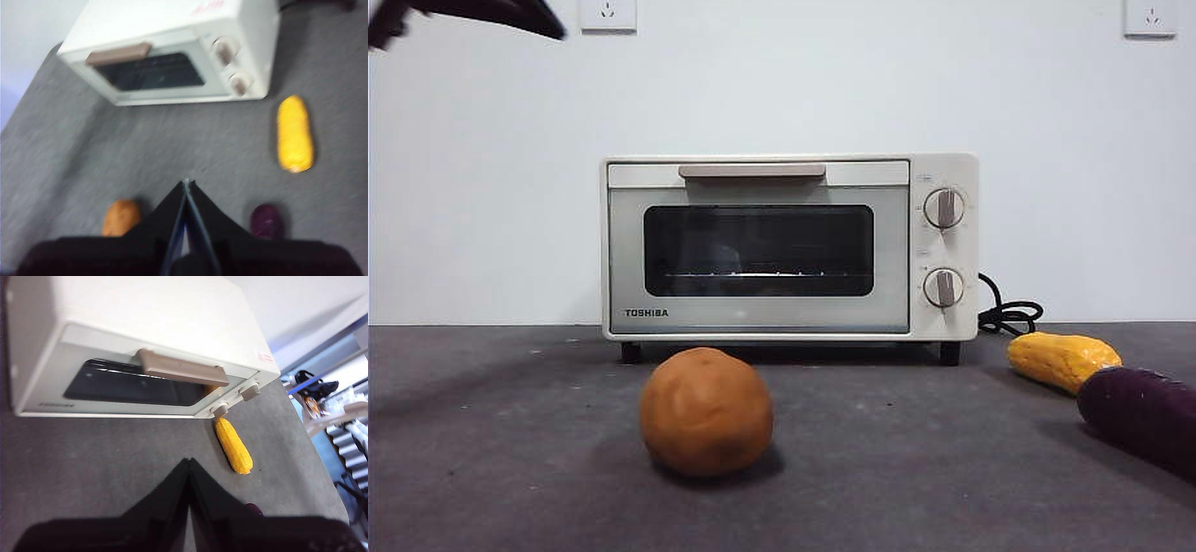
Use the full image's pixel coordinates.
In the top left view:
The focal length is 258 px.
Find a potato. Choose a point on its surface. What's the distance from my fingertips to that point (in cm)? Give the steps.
Where the fingertips would meet: at (188, 186), depth: about 13.4 cm
Potato: at (121, 216), depth: about 43.3 cm
Ahead = object depth - fingertip depth = 43.3 - 13.4 = 29.9 cm
Right of the fingertips: about -11.2 cm
Down from the fingertips: about 10.8 cm
Distance = sqrt(ahead^2 + right^2 + down^2) = sqrt(29.9^2 + (-11.2)^2 + 10.8^2) = 33.7 cm
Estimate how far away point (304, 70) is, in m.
0.479
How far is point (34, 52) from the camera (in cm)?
111.4
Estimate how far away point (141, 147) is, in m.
0.563
